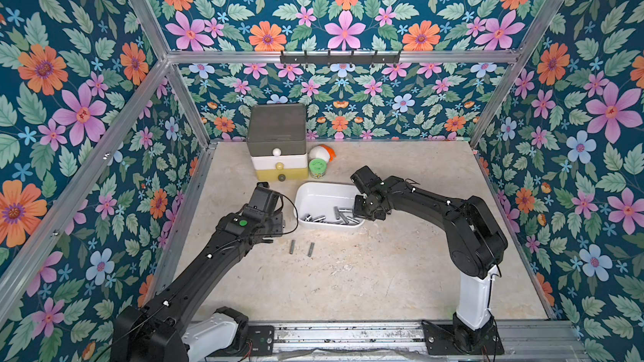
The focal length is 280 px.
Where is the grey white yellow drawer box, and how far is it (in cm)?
(277, 139), 94.2 cm
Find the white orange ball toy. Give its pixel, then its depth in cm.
(323, 152), 112.1 cm
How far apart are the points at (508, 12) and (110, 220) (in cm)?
129.0
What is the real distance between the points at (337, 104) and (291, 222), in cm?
49.9
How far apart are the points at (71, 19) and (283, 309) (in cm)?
88.6
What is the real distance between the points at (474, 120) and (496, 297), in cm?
69.1
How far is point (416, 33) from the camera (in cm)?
90.4
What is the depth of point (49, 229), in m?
0.541
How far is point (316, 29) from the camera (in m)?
0.895
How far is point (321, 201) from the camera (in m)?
1.024
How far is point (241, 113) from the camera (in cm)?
115.6
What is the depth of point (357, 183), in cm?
80.2
